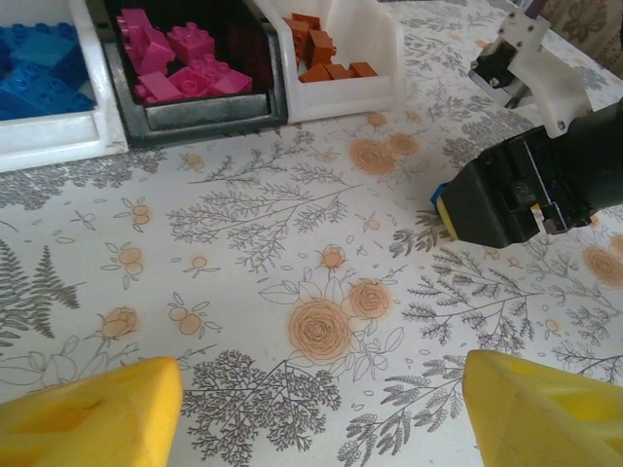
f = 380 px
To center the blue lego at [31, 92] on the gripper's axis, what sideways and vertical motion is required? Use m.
left 0.20m, up 0.05m
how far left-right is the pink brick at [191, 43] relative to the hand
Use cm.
left 12cm
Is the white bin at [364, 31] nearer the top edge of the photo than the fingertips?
yes
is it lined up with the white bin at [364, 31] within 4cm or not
no
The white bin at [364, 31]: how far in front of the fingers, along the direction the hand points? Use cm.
34cm
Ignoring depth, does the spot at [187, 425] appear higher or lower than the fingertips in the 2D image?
lower
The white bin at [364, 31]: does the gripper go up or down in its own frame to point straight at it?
up
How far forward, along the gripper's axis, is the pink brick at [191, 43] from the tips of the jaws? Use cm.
32cm
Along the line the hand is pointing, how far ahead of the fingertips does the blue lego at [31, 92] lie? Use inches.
8in
